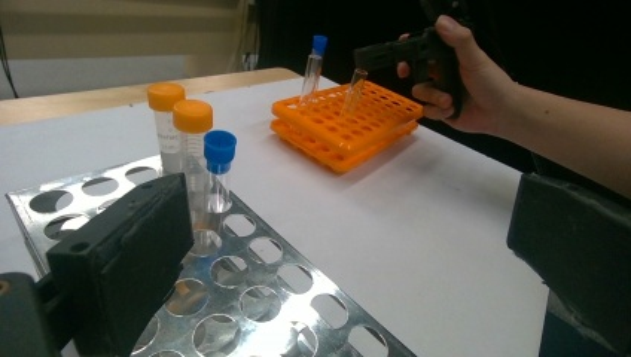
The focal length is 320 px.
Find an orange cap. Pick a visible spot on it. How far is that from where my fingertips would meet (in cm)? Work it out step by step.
Where the fingertips would meet: at (343, 184), depth ≈ 11.2 cm
Orange cap: at (165, 92), depth ≈ 18.4 cm
Forward = object depth − fingertip depth = 18.4 − 11.2 = 7.2 cm
Right of the fingertips ≈ -9.5 cm
Down from the fingertips ≈ -5.1 cm
Total distance = √(forward² + right² + down²) = √(7.2² + (-9.5)² + (-5.1)²) = 13.0 cm
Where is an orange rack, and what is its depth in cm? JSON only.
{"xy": [340, 139], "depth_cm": 36.4}
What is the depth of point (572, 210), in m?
0.072
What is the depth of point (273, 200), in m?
0.328
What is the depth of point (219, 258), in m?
0.166
